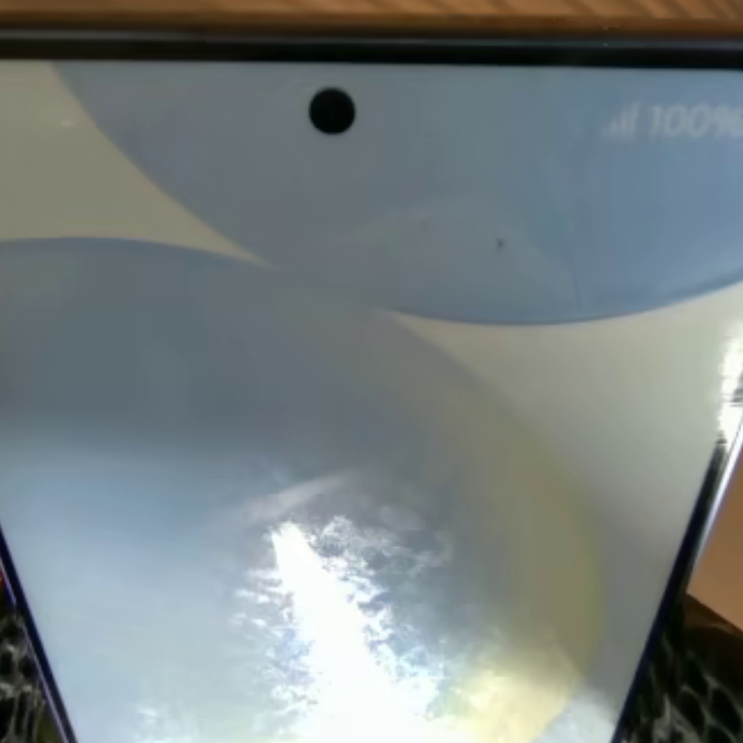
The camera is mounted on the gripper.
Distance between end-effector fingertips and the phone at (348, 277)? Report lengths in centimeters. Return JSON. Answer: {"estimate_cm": 5.2}
